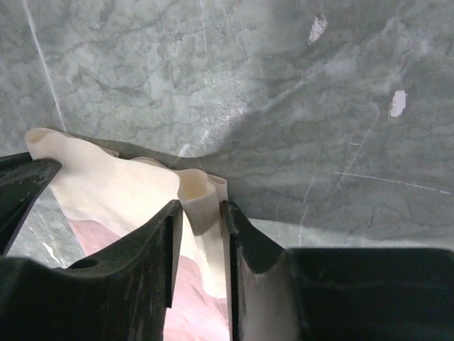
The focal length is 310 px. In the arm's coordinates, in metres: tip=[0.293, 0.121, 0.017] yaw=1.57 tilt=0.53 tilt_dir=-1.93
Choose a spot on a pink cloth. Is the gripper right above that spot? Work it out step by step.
Pink cloth: at (197, 314)
Where the gripper would land: (203, 207)
Error right in the picture ≈ -0.014 m
Error up in the picture ≈ -0.137 m
Picture right, in the arm's axes = (cos(yaw), sin(yaw)) = (cos(1.57), sin(1.57)) = (0.001, 1.000)
Picture up, in the arm's axes = (-sin(yaw), cos(yaw)) = (-1.000, 0.001)
Move = error right × picture right + error up × picture up = -0.014 × (0.001, 1.000) + (-0.137) × (-1.000, 0.001) = (0.137, -0.014) m
New position = tip + move = (0.293, 0.121) + (0.137, -0.014) = (0.430, 0.107) m
Length of the move = √(0.137² + (-0.014)²) = 0.138 m
Lined up (within 0.02 m)? 0.138 ≥ 0.02, so no
